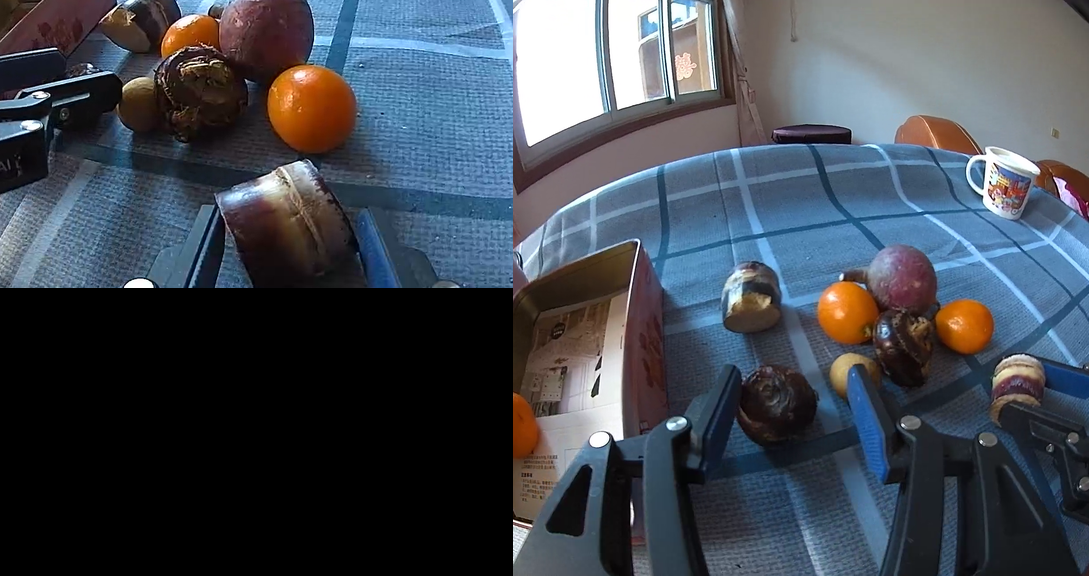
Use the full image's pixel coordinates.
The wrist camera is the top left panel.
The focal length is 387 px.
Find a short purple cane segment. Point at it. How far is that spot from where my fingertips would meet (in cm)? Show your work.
Where the fingertips would meet: at (291, 221), depth ≈ 12.9 cm
Short purple cane segment: at (288, 226), depth ≈ 10.5 cm
Ahead = object depth - fingertip depth = 10.5 - 12.9 = -2.4 cm
Right of the fingertips ≈ -0.1 cm
Down from the fingertips ≈ -0.5 cm
Straight-line distance = √(ahead² + right² + down²) = √((-2.4)² + (-0.1)² + (-0.5)²) = 2.5 cm
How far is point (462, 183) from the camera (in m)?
0.15
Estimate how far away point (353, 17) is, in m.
0.24
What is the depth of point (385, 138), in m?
0.17
